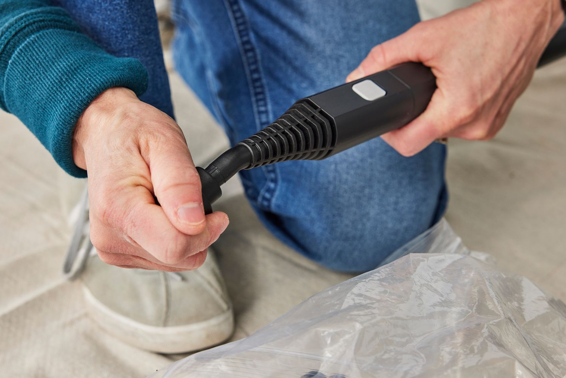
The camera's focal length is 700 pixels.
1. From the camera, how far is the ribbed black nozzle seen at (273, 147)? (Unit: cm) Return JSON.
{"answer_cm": 39.2}
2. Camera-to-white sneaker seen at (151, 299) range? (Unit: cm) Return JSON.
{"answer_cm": 52.3}
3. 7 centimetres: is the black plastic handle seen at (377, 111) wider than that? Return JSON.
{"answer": false}
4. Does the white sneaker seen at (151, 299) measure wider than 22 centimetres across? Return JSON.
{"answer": false}
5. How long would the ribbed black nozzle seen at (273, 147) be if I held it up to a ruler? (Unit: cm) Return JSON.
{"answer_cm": 8.2}
